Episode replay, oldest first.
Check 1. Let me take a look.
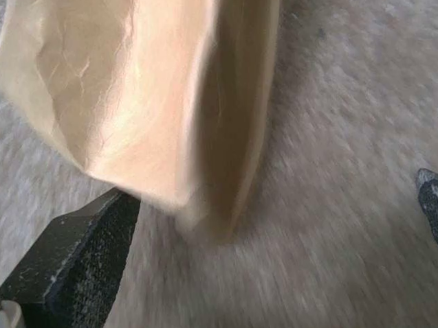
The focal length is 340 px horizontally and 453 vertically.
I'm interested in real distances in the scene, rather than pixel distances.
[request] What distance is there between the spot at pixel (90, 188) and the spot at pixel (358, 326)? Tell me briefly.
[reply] Somewhere around 11.6 centimetres.
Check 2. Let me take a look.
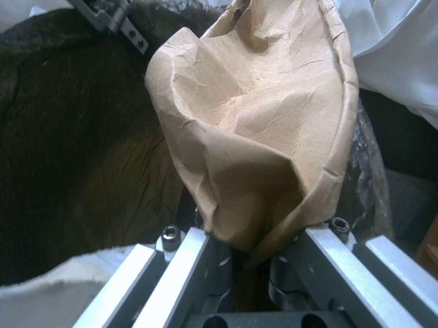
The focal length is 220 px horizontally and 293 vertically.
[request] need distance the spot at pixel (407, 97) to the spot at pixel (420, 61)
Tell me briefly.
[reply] My estimate is 5.7 centimetres.
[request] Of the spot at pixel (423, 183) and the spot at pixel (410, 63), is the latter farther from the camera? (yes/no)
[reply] No.
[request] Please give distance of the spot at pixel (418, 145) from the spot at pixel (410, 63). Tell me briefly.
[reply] It's about 15.0 centimetres.
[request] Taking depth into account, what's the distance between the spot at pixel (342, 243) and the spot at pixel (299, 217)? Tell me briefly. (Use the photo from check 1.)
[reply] I'd say 1.8 centimetres.
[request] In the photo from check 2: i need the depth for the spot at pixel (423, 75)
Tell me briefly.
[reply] Close to 46.4 centimetres.
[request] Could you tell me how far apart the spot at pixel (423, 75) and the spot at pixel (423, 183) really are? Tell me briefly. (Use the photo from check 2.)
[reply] Looks like 20.3 centimetres.
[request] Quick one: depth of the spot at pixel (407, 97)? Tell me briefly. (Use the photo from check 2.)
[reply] I'd estimate 48.5 centimetres.
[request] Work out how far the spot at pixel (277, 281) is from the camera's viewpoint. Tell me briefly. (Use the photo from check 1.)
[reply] The camera is 12.5 centimetres from the spot at pixel (277, 281).
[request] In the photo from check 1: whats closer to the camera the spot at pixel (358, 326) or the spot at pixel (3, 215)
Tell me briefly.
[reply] The spot at pixel (358, 326) is closer to the camera.
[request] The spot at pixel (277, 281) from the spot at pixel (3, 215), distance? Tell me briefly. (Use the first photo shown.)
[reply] Best guess: 12.0 centimetres.
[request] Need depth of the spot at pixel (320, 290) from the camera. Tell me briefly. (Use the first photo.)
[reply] Maybe 12.1 centimetres.
